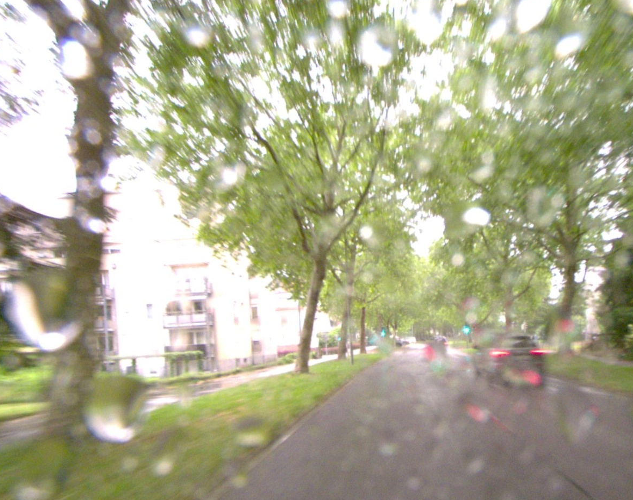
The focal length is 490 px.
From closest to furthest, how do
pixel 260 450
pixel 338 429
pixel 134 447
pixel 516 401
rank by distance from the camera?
pixel 260 450 → pixel 134 447 → pixel 338 429 → pixel 516 401

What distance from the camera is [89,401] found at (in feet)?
23.2

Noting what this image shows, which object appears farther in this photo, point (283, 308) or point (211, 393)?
point (283, 308)

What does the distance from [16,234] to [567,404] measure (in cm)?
1363

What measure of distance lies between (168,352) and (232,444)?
110 ft

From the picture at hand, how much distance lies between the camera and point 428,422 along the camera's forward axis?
866cm

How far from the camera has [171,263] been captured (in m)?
44.8

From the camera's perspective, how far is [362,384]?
17.3m

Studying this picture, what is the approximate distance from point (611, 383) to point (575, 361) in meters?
9.87

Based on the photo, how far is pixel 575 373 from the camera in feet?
49.7

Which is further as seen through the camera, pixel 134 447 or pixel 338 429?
pixel 338 429

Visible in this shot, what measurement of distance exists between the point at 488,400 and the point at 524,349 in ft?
8.45

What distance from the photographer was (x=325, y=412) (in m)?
11.0

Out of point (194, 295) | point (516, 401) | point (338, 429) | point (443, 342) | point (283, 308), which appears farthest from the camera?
point (283, 308)

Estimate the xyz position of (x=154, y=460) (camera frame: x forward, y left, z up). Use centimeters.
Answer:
(661, 215, -285)

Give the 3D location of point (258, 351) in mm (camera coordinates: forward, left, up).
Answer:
(51125, 5611, -10680)

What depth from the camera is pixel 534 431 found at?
719 cm

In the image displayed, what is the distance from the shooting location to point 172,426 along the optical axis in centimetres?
1021

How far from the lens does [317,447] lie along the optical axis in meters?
7.42

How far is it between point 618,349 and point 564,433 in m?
31.2

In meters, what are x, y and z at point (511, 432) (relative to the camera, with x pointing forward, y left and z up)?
(7.24, -3.21, -2.95)

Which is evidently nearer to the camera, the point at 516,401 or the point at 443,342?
the point at 516,401

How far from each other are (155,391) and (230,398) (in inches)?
299
